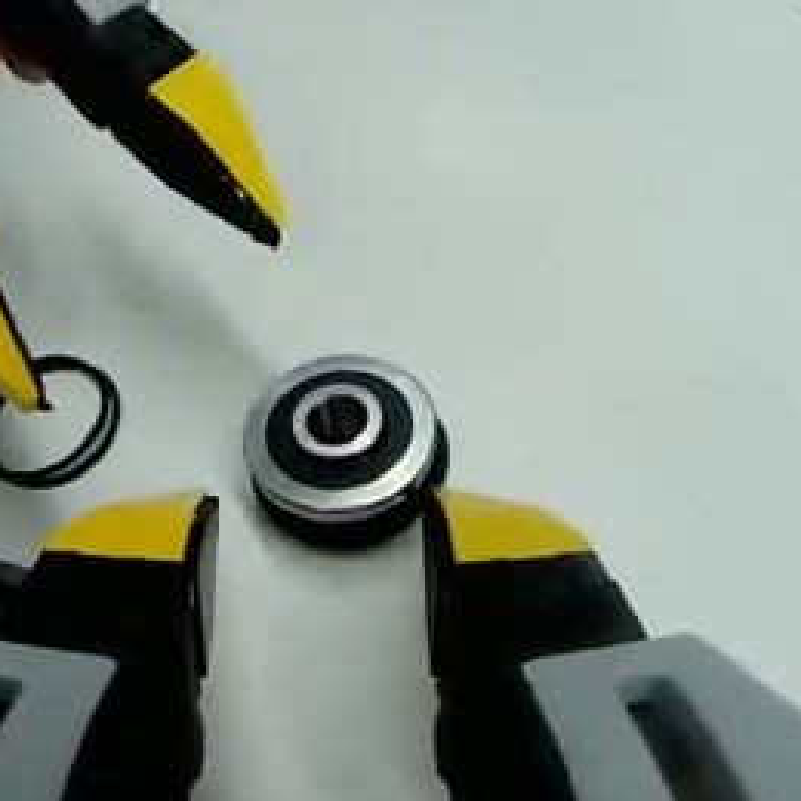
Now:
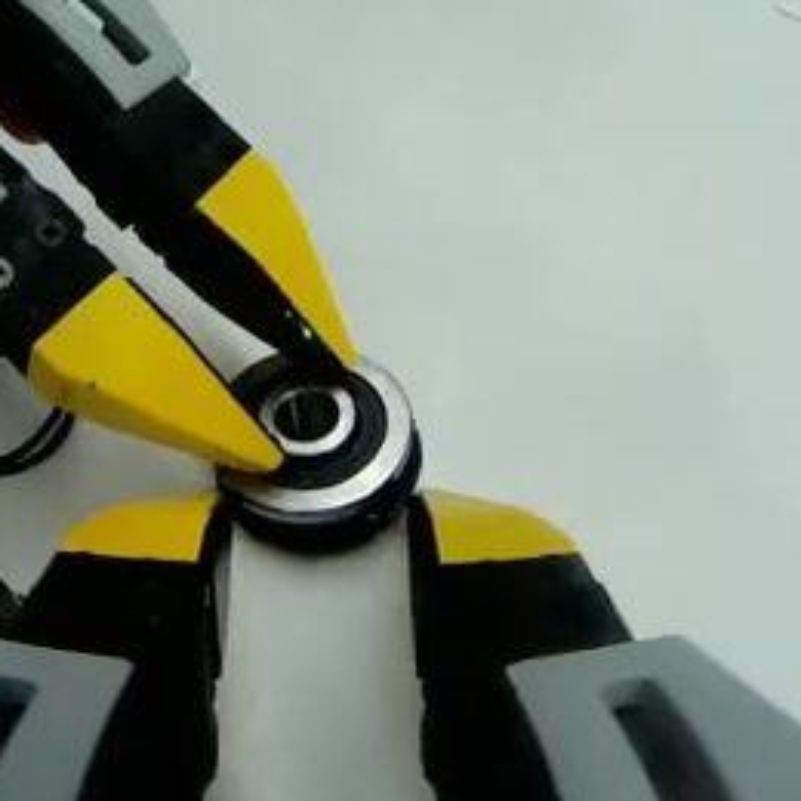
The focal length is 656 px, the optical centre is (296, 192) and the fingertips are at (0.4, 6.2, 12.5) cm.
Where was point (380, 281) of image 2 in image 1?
[409, 289]
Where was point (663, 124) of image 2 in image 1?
[684, 130]
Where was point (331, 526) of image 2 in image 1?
[355, 524]
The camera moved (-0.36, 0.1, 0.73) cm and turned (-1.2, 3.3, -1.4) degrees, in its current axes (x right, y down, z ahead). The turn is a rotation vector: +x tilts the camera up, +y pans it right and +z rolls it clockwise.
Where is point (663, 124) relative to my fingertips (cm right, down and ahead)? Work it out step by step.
In image 1: (684, 130)
Lens distortion: too large to triangulate
Depth by eye ≈ 23.5 cm
Right of the camera ≈ 14.9 cm
Down from the camera ≈ -2.8 cm
Offset = (right, down, depth) - fingertips = (14.9, -2.8, 23.5) - (0.4, 6.2, 12.5) = (14.5, -9.0, 11.0) cm
Is that point where the fingertips would close? no
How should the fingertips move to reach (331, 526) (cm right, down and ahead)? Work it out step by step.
In image 1: (355, 524)
Lens distortion: noticeable, but triangulation still works here
With the camera's turn undone = (355, 524) rotated by (1.2, -3.3, 1.4) degrees = (309, 507)
Disparity in x = 309 - 331 = -22 px
Pixels from centre = 309 - 296 = 13 px
Depth = (focal length · move right - pixels from centre · move ahead) / disparity = (656 · (-0.36) - 13 · 0.73) / (-22) = (-236.16 - 9.49) / (-22) = -245.65 / (-22) = 11.2 cm
Right of the camera ≈ 0.7 cm
Down from the camera ≈ 6.3 cm
Offset = (right, down, depth) - fingertips = (0.7, 6.3, 11.2) - (0.4, 6.2, 12.5) = (0.3, 0.1, -1.3) cm
Is that point where the fingertips would close? yes
